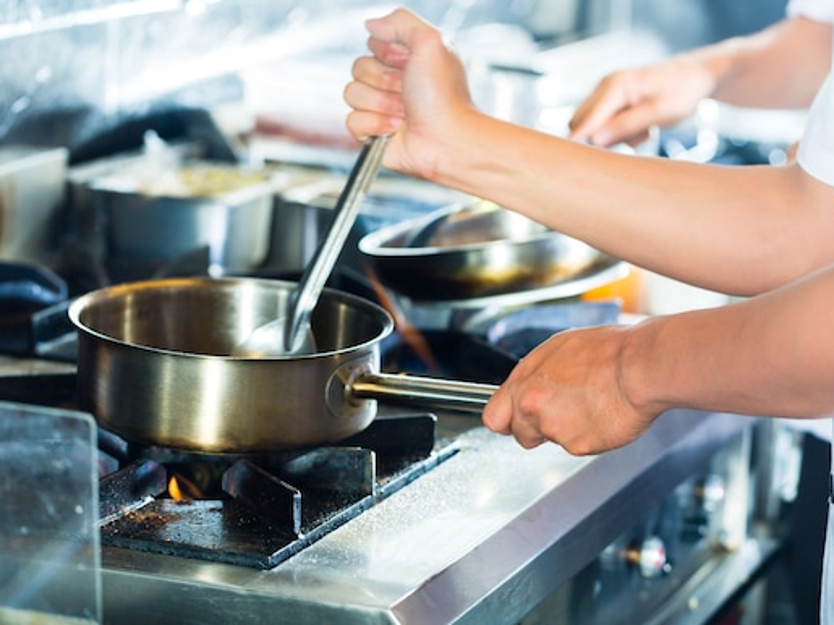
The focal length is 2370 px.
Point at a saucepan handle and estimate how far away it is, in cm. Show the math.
Location: (423, 391)
Endpoints: (350, 384), (488, 397)
Size in pixels = √((488 - 350)² + (397 - 384)²) = 139 px
Actual size ≈ 8.6 cm
Distance from the camera = focal length · actual size / size in pixels = 2370 · 8.6 / 139 = 146.6 cm
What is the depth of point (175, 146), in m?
2.15
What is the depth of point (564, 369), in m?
1.45
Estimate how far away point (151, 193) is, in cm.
197.3
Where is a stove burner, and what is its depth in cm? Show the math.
Location: (261, 496)
Endpoints: (102, 528), (452, 454)
Size in pixels = √((452 - 102)² + (528 - 454)²) = 358 px
Actual size ≈ 22.4 cm
Distance from the camera = focal length · actual size / size in pixels = 2370 · 22.4 / 358 = 148.3 cm
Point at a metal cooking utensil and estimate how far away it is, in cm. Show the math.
Location: (318, 267)
Endpoints: (271, 355), (386, 136)
Size in pixels = √((386 - 271)² + (355 - 136)²) = 247 px
Actual size ≈ 16.8 cm
Distance from the camera = focal length · actual size / size in pixels = 2370 · 16.8 / 247 = 161.2 cm
